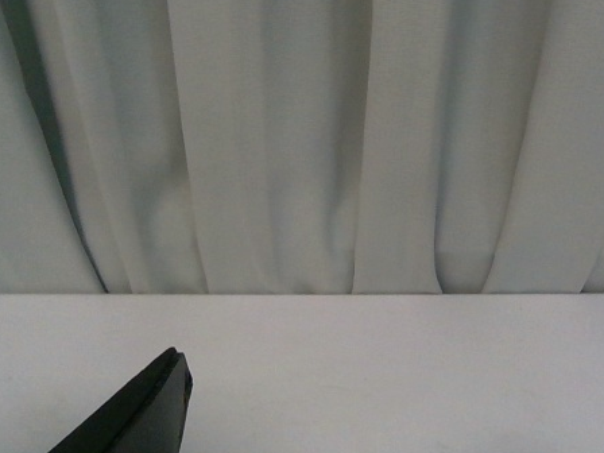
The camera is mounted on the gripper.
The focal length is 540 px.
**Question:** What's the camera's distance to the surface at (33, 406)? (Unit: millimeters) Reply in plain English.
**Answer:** From the viewpoint of this photo, the surface at (33, 406) is 449 millimeters away.

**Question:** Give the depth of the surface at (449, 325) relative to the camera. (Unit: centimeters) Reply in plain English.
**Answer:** From the viewpoint of this photo, the surface at (449, 325) is 50.2 centimeters away.

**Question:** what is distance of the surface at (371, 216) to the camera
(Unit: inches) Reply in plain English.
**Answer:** From the lens, the surface at (371, 216) is about 18.5 inches away.

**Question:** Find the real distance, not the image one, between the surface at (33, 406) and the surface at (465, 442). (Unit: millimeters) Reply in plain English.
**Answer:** Going straight from the surface at (33, 406) to the surface at (465, 442) covers 346 millimeters.

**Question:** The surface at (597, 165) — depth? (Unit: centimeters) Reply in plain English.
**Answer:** Seen from the camera, the surface at (597, 165) lies at a depth of 41.4 centimeters.

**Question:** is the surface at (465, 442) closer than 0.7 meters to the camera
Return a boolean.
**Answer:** True

